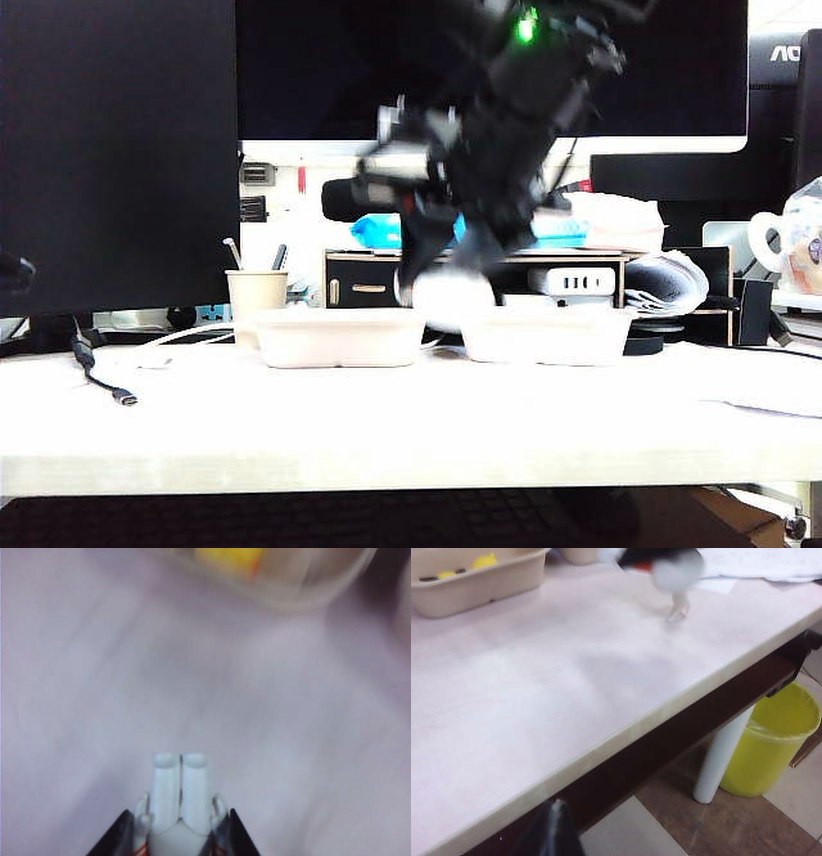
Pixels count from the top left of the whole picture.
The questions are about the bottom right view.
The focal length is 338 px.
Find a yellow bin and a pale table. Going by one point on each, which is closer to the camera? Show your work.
Yellow bin: at (777, 740), depth ≈ 82.5 cm
Pale table: at (531, 692), depth ≈ 28.5 cm
Depths: 28.5 < 82.5
Answer: pale table
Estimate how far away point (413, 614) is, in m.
0.384
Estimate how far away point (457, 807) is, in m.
0.210
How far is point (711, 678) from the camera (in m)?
0.300
